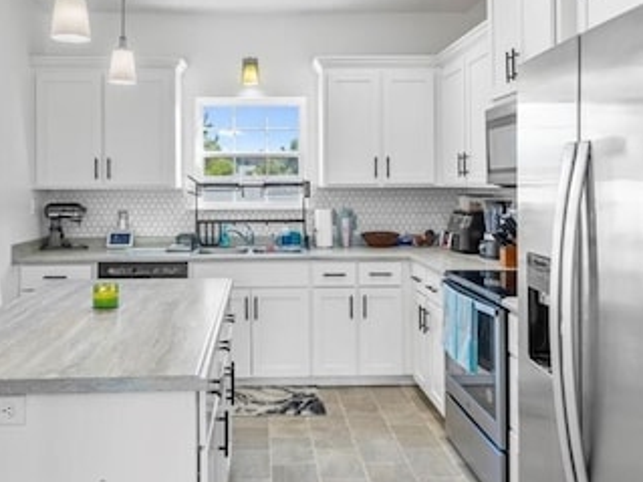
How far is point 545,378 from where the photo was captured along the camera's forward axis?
196cm

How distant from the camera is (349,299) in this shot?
4680 mm

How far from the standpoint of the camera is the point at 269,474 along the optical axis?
10.9ft

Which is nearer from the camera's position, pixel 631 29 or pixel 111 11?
pixel 631 29

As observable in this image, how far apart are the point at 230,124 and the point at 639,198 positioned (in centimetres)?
406

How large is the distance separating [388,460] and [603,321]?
223cm

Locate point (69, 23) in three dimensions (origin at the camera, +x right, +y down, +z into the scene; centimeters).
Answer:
(-79, -68, 200)

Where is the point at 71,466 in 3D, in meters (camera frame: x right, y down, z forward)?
(-0.61, 0.55, 1.65)

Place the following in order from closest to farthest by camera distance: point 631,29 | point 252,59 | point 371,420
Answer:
1. point 631,29
2. point 371,420
3. point 252,59

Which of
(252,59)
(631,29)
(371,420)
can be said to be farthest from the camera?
(252,59)

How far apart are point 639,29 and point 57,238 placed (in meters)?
4.40

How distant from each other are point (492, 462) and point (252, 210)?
275cm

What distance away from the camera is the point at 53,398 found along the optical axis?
1.64 m

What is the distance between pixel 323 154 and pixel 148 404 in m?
3.43

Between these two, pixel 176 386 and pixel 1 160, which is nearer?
pixel 176 386

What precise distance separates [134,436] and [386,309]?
317 cm

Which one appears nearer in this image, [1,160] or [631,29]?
[631,29]

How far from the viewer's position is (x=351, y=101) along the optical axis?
16.0 feet

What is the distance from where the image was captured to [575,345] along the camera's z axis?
1.59 metres

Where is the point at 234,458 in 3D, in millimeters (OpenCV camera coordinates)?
(-454, 1100, 3523)

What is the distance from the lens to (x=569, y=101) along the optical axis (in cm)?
170

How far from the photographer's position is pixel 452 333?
344 centimetres

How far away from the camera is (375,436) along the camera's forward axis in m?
3.86
